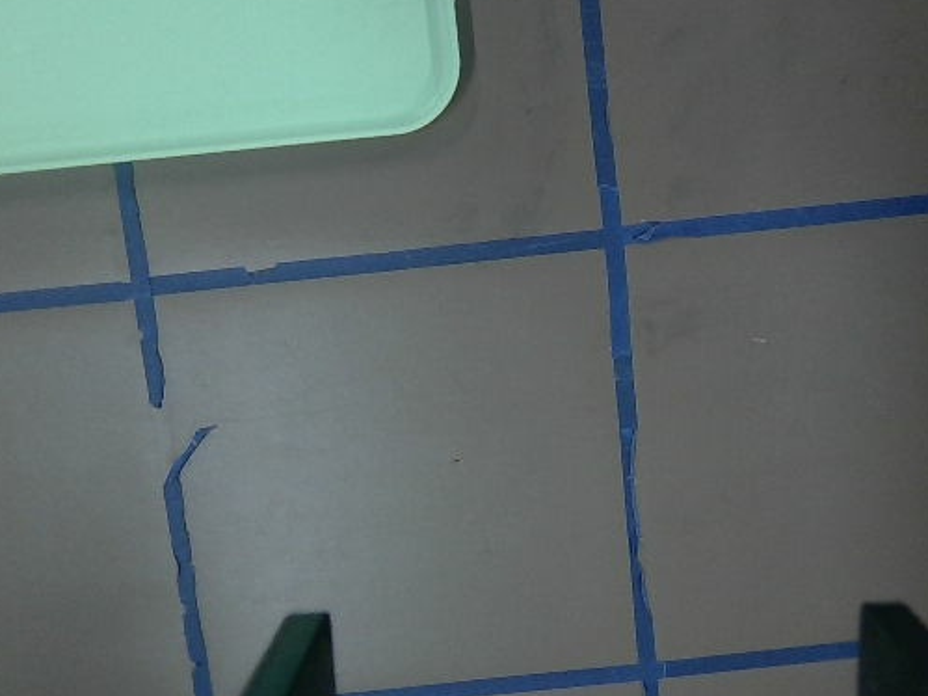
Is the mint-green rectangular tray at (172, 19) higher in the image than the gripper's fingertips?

Yes.

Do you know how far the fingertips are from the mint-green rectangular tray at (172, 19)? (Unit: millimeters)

Approximately 381 millimeters.

